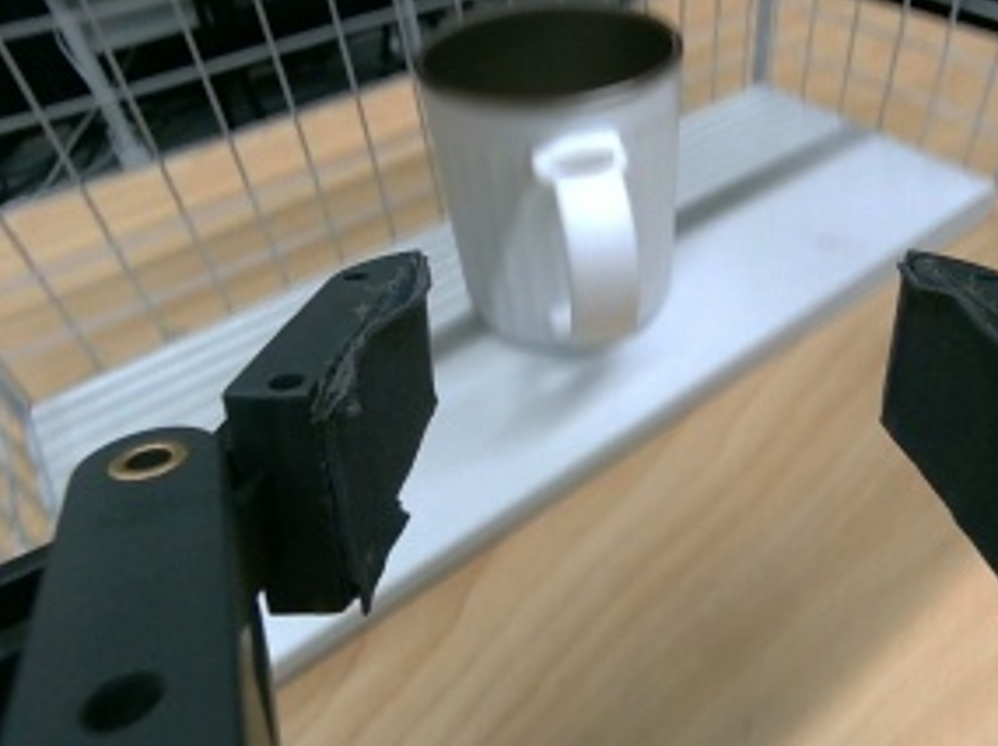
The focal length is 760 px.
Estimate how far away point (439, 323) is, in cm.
29.3
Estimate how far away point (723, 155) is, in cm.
38.0
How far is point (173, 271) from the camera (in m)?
0.35
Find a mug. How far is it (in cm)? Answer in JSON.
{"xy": [551, 78], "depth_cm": 27.8}
